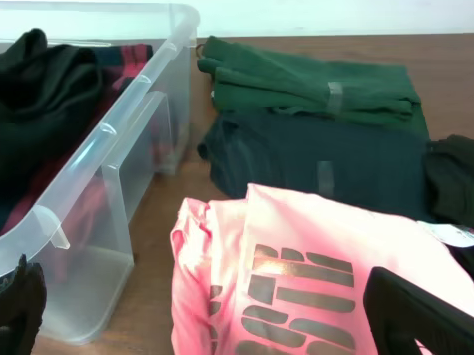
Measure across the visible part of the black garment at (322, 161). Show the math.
True size ≈ 20.6 cm
Opposite edges: (198, 147), (423, 174)
Size in pixels = sqrt((423 - 198)^2 + (174 - 147)^2) = 227 px
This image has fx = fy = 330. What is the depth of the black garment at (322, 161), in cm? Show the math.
Distance from the camera = focal length * true size / size in pixels = 330 * 20.6 / 227 = 29.9 cm
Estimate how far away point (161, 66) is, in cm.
23.1
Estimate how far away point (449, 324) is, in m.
0.067
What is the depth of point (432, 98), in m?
0.402
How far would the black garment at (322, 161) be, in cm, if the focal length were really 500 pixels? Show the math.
Distance from the camera = focal length * true size / size in pixels = 500 * 20.6 / 227 = 45.4 cm
